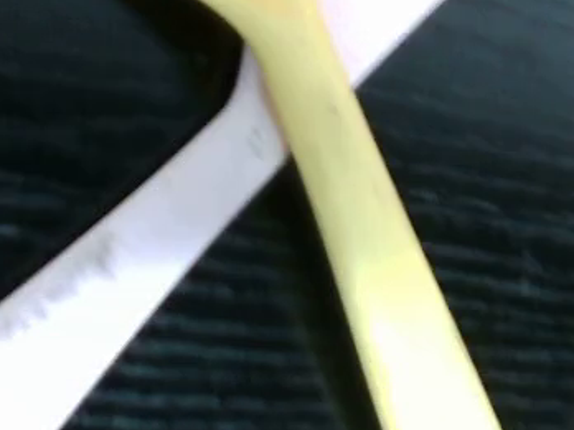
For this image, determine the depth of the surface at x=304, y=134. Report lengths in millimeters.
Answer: 176
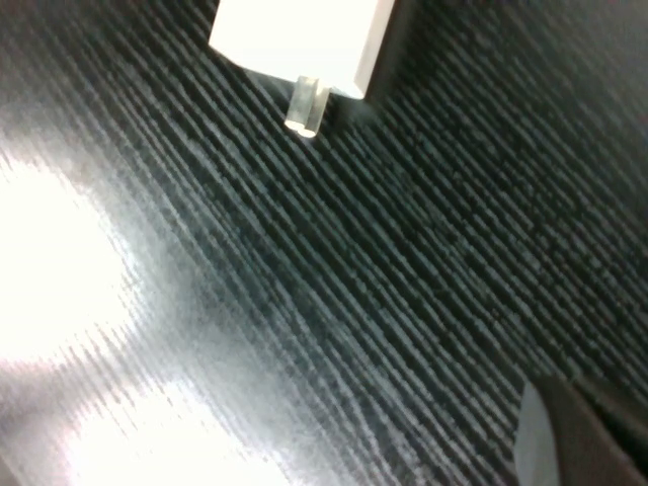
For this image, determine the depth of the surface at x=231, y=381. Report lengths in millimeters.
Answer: 201
